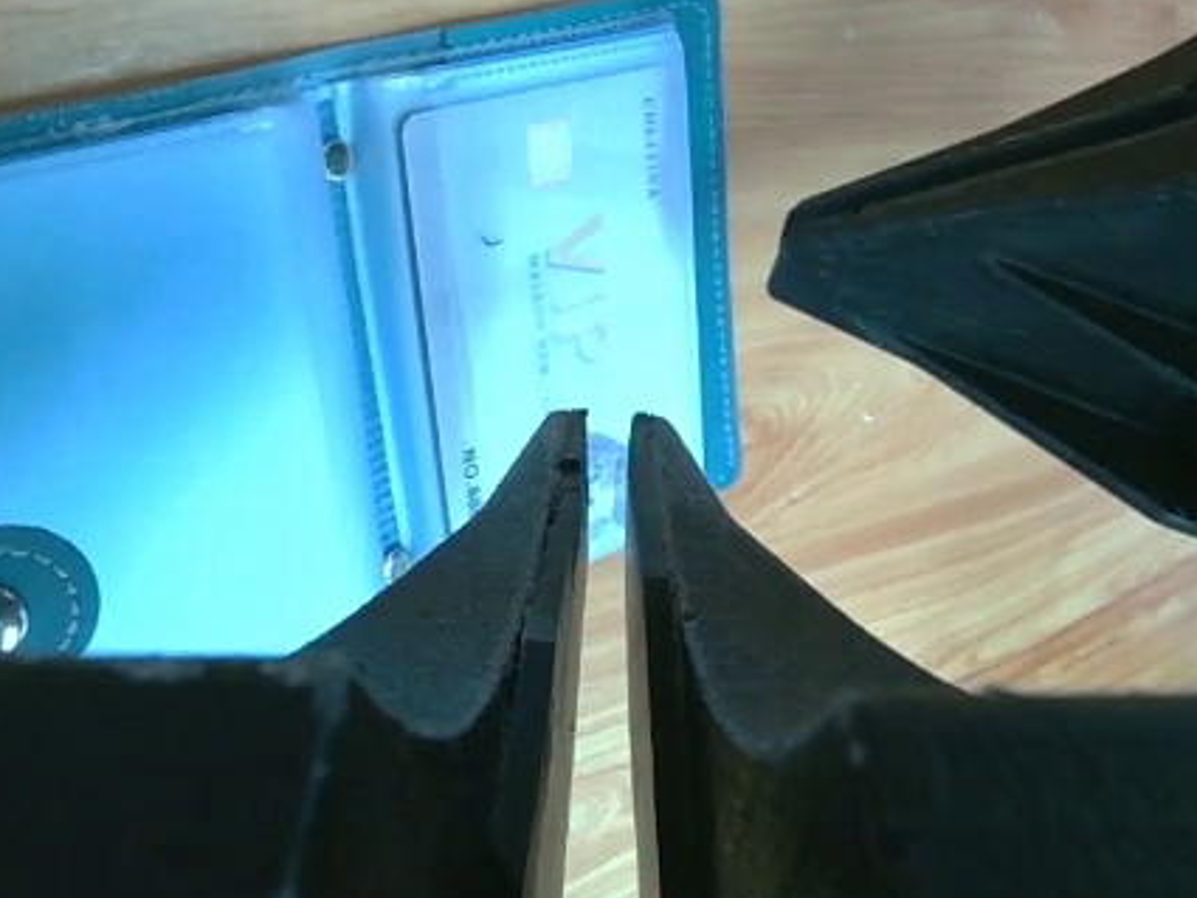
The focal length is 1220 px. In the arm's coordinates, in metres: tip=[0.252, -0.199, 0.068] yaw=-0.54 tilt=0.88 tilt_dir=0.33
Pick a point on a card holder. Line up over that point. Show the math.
Card holder: pixel (159, 330)
Going straight down, the gripper lands at: (395, 335)
Error right in the picture ≈ -0.036 m
Error up in the picture ≈ 0.008 m
Picture right, in the arm's axes = (cos(yaw), sin(yaw)) = (cos(-0.54), sin(-0.54)) = (0.858, -0.514)
Picture up, in the arm's axes = (-sin(yaw), cos(yaw)) = (0.514, 0.858)
Move = error right × picture right + error up × picture up = -0.036 × (0.858, -0.514) + 0.008 × (0.514, 0.858) = (-0.027, 0.025) m
Goal = tip + move = (0.252, -0.199) + (-0.027, 0.025) = (0.225, -0.174) m
Distance to move = √((-0.027)² + 0.025²) = 0.037 m
Lined up already (within 0.02 m)? 0.037 ≥ 0.02, so no
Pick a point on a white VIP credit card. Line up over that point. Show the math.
White VIP credit card: pixel (547, 195)
Going straight down, the gripper lands at: (395, 335)
Error right in the picture ≈ 0.030 m
Error up in the picture ≈ 0.019 m
Picture right, in the arm's axes = (cos(yaw), sin(yaw)) = (cos(-0.54), sin(-0.54)) = (0.858, -0.514)
Picture up, in the arm's axes = (-sin(yaw), cos(yaw)) = (0.514, 0.858)
Move = error right × picture right + error up × picture up = 0.030 × (0.858, -0.514) + 0.019 × (0.514, 0.858) = (0.036, 0.001) m
Goal = tip + move = (0.252, -0.199) + (0.036, 0.001) = (0.288, -0.198) m
Distance to move = √(0.036² + 0.001²) = 0.036 m
Lined up already (within 0.02 m)? 0.036 ≥ 0.02, so no
